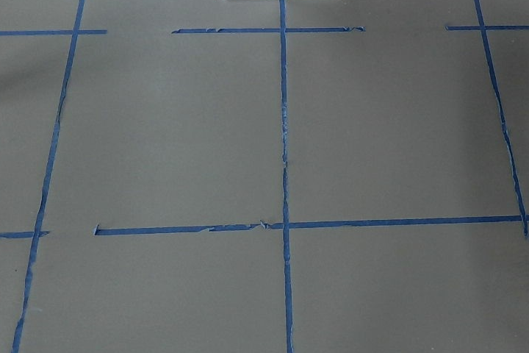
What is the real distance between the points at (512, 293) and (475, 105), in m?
0.346
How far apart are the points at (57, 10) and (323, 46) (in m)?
0.525
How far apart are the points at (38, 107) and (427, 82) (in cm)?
70.8
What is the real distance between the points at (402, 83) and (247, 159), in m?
0.328
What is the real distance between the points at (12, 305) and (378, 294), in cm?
55.6
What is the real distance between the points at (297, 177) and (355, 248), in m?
0.157
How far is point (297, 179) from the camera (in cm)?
87.1
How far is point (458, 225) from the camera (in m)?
0.848
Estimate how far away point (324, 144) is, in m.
0.901
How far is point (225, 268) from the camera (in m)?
0.806
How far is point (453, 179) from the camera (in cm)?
88.3
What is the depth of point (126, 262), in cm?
80.2
